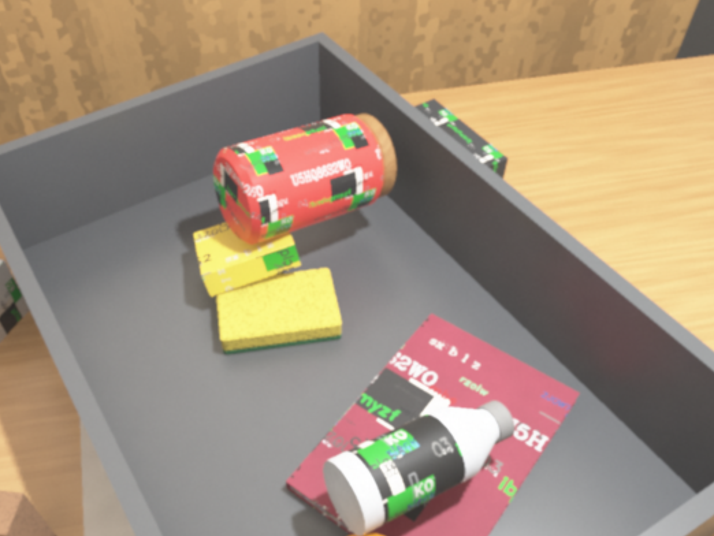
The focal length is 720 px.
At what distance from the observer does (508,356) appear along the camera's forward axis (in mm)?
640

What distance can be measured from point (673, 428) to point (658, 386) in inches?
1.43

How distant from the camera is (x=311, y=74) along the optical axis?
820 mm

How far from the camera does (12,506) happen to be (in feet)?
1.477

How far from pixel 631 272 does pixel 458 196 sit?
0.645 ft

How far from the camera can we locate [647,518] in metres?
0.554

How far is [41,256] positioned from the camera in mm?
731

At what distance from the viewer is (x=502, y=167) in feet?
2.428

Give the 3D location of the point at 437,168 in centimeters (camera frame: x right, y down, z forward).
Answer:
(7.5, -9.3, 69.9)

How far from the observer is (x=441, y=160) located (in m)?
0.687

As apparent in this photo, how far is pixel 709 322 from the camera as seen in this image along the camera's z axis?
0.693 meters

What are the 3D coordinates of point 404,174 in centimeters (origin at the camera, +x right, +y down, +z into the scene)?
(4.8, -9.6, 75.4)

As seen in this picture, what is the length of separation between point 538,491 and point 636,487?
3.05 inches
